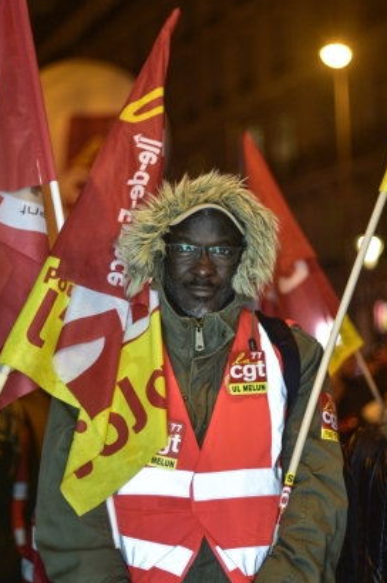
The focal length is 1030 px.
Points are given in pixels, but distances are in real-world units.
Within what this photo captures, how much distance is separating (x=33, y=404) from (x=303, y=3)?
359 inches

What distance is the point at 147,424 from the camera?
3.27 meters

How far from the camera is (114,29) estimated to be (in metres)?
12.3

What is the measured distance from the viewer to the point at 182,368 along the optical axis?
134 inches

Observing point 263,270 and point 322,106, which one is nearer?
point 263,270

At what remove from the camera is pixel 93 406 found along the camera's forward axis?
334cm

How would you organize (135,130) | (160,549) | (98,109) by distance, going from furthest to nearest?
(98,109)
(135,130)
(160,549)

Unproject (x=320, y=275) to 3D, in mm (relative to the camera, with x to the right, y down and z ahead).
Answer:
(710, -87, 5709)

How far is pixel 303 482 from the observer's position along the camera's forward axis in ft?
10.6

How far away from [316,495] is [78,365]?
2.91ft

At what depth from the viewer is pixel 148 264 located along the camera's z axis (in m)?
3.54

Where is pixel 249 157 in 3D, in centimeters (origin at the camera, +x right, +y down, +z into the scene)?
(33, -78, 594)

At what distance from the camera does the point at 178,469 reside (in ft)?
10.7

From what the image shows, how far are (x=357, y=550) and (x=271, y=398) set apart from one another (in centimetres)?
68

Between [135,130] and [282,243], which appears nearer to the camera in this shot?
[135,130]

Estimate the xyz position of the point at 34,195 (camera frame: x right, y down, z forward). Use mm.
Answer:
(-621, -373, 4021)

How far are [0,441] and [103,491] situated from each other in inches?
68.6

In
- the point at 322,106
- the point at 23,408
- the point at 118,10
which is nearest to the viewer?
the point at 23,408

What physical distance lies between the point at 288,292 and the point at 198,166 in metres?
17.1

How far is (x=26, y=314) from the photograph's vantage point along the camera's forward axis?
3.49 meters

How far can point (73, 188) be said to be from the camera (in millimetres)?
5820

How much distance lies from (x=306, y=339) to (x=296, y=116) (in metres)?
20.7
